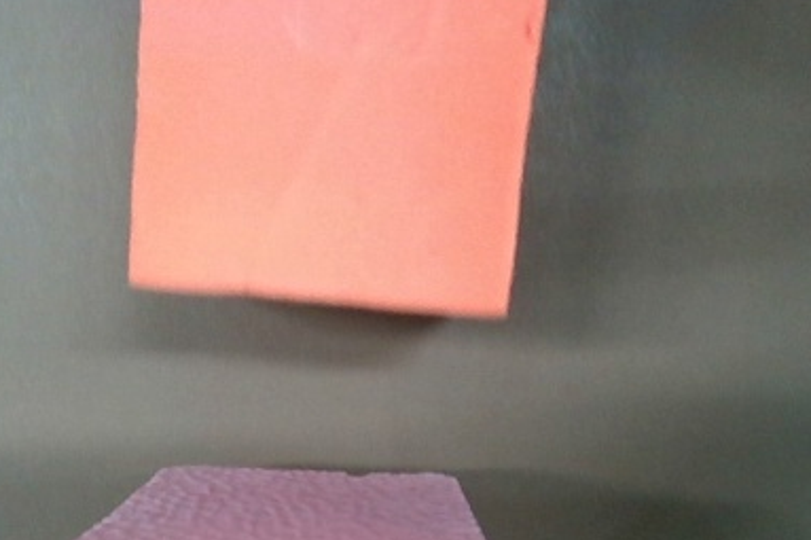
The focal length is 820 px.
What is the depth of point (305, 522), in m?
0.125
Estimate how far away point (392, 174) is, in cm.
12.8
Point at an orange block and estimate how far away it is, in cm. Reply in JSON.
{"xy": [335, 81], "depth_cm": 12.6}
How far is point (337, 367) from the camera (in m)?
0.186
